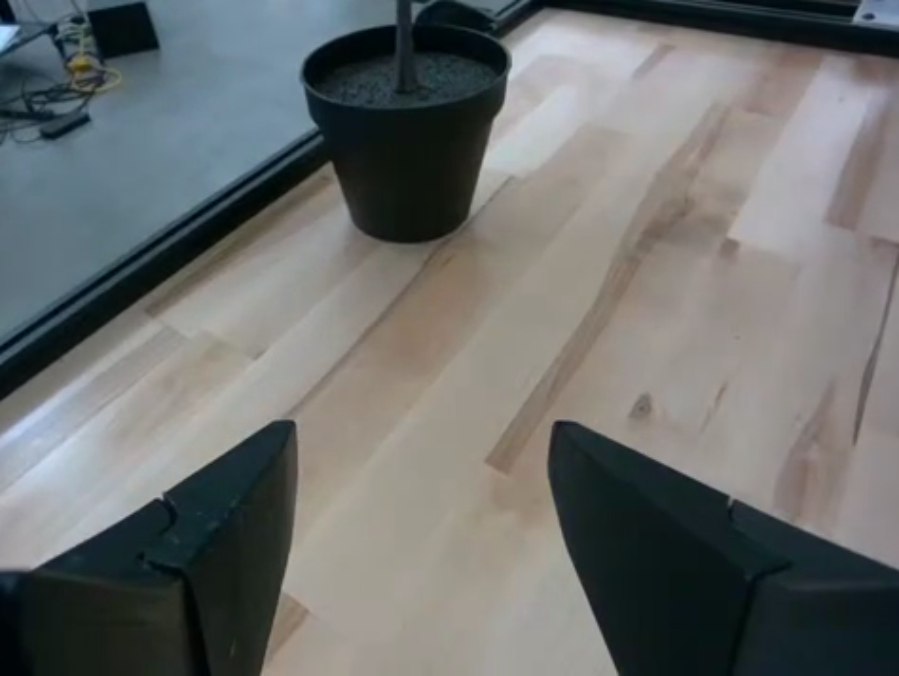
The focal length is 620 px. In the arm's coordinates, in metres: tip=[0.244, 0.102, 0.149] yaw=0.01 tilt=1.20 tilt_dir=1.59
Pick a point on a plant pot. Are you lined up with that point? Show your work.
Plant pot: pixel (408, 150)
Going straight down, the gripper lands: below the image
Error right in the image ≈ 0.007 m
Error up in the image ≈ 0.246 m
Image right, in the arm's axes = (cos(yaw), sin(yaw)) = (cos(0.01), sin(0.01)) = (1.000, 0.010)
Image up, in the arm's axes = (-sin(yaw), cos(yaw)) = (-0.010, 1.000)
Move = error right × image right + error up × image up = 0.007 × (1.000, 0.010) + 0.246 × (-0.010, 1.000) = (0.005, 0.246) m
Goal = tip + move = (0.244, 0.102) + (0.005, 0.246) = (0.249, 0.348) m
Length of the move = √(0.005² + 0.246²) = 0.246 m
Lined up (within 0.02 m)? 0.246 ≥ 0.02, so no
